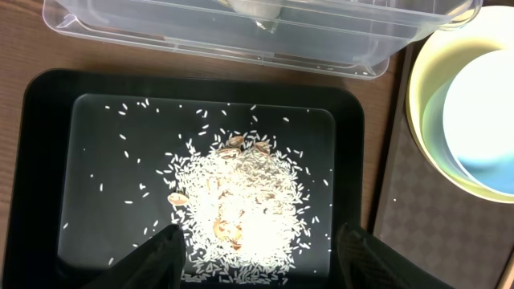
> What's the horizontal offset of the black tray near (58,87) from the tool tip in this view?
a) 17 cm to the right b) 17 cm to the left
b)
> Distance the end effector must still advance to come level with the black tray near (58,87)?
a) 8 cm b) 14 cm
b)
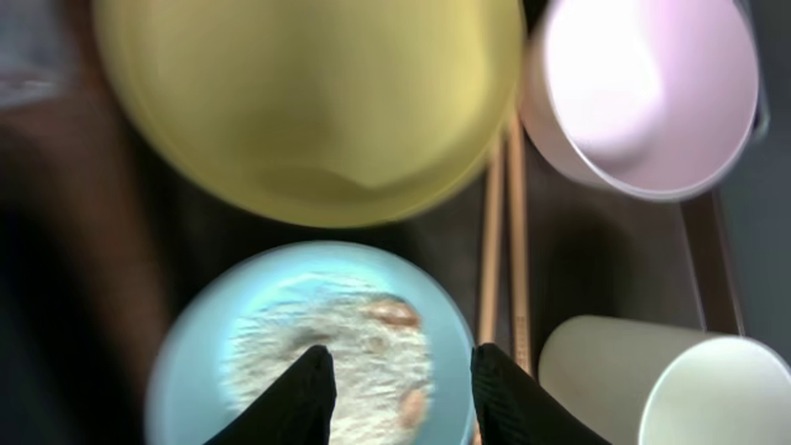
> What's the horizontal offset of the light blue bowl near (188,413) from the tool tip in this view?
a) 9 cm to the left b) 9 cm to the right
a)
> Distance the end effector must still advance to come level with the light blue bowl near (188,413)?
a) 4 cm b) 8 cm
a)
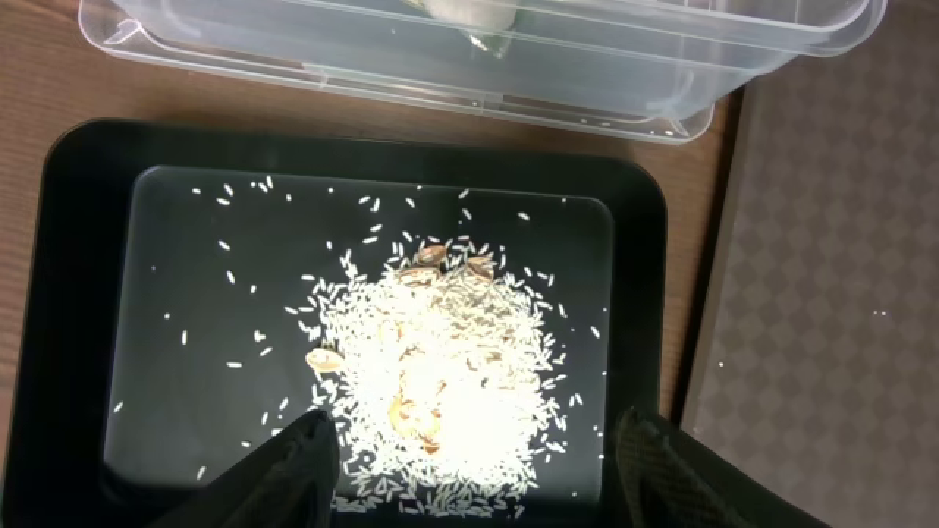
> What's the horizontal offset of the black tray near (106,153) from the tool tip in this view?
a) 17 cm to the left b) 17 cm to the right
a)
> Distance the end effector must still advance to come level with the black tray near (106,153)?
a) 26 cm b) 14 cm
b)
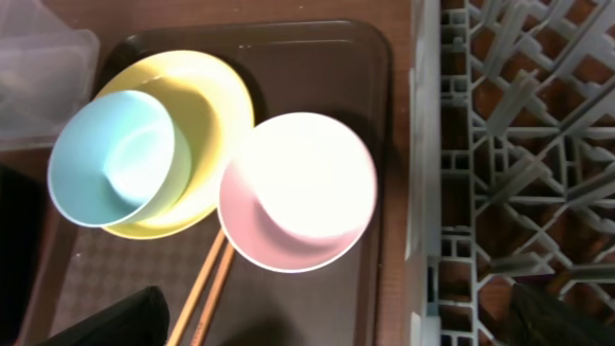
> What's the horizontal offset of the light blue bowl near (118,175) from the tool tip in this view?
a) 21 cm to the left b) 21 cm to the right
a)
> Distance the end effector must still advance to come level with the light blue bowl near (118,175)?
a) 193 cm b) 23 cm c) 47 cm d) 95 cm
b)
